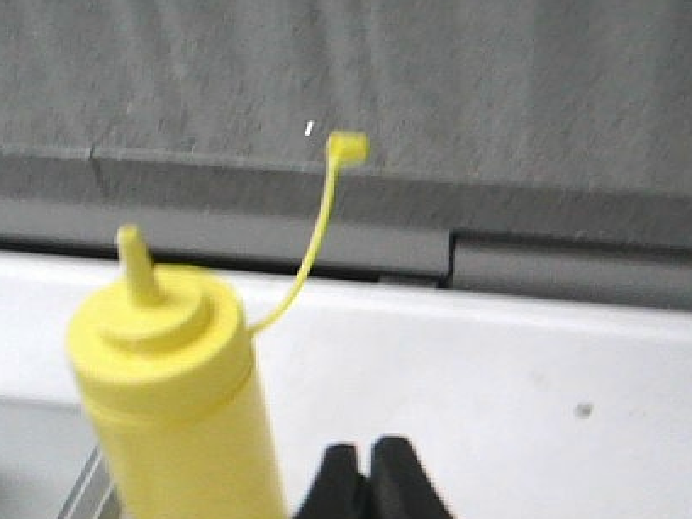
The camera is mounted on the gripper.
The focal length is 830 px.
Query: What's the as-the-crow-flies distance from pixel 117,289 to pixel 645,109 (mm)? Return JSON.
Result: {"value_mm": 381}
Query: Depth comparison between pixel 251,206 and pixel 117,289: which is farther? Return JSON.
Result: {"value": "pixel 251,206"}
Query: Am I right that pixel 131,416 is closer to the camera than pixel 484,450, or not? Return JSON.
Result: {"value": true}
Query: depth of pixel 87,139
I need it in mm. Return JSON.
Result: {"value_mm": 535}
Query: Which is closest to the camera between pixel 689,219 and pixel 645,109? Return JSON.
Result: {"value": "pixel 689,219"}
